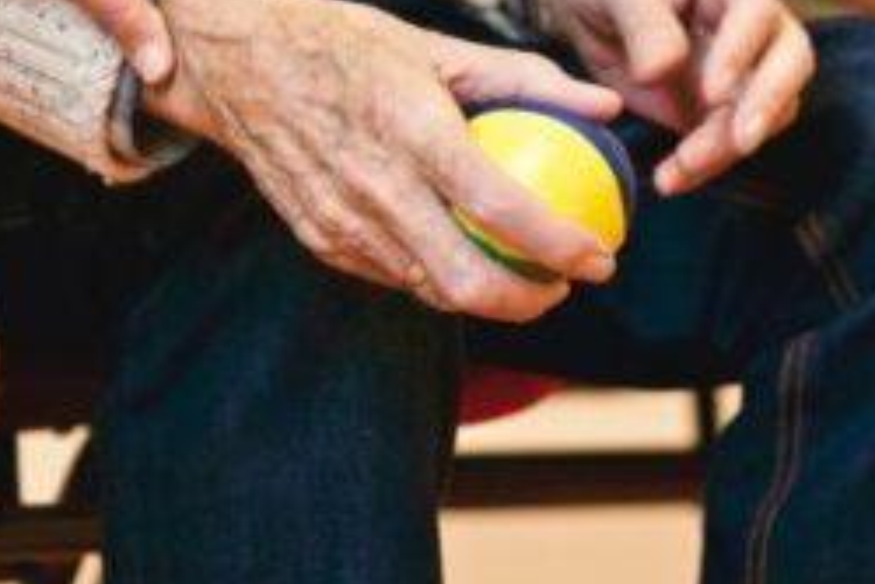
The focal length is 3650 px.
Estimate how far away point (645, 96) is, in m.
1.432
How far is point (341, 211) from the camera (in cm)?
125.8
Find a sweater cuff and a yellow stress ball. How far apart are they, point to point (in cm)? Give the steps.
Sweater cuff: pixel (127, 82), depth: about 129.9 cm
Yellow stress ball: pixel (554, 173), depth: about 123.0 cm
Gap in the image plane: about 14.9 cm
Depth gap = 129.9 - 123.0 = 6.9 cm
Straight-line distance = sqrt(gap in the image plane^2 + depth gap^2) = sqrt(14.9^2 + 6.9^2) = 16.4 cm
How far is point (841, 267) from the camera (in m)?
1.403
